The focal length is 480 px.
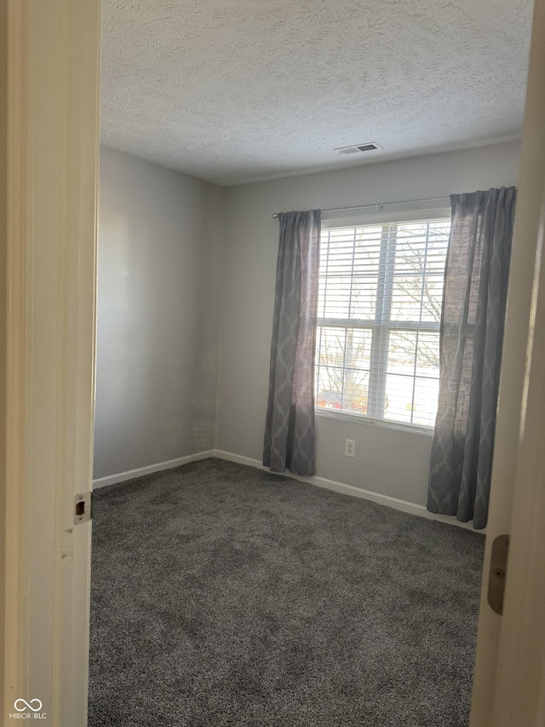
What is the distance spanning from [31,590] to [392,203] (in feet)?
10.9

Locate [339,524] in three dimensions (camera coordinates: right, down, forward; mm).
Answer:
(439, 1058, 3180)

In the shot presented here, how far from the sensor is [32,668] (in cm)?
86

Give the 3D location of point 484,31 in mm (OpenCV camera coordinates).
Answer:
(829, -1295, 1887)

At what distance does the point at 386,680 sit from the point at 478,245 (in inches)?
96.6

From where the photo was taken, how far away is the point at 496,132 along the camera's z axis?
2900 mm

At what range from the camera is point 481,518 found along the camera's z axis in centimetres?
306

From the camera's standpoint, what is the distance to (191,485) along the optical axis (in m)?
3.78

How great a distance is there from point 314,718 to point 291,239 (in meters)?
3.16

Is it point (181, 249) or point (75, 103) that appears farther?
point (181, 249)

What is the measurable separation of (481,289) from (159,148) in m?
2.43

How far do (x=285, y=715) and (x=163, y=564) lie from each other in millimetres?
1149

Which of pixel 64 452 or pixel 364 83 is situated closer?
pixel 64 452

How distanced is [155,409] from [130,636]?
7.40 feet

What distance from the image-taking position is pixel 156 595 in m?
2.27

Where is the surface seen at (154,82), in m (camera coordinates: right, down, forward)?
(-0.60, -1.42, 2.45)

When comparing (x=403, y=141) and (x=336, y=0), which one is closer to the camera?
(x=336, y=0)

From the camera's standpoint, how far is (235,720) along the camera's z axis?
1565 millimetres

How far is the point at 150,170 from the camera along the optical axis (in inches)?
151

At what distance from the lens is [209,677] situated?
175cm

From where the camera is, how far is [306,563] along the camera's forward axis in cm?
264

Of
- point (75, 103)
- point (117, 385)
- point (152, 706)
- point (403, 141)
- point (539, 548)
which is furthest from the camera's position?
point (117, 385)

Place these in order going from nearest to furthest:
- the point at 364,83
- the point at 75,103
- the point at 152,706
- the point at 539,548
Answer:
the point at 539,548, the point at 75,103, the point at 152,706, the point at 364,83
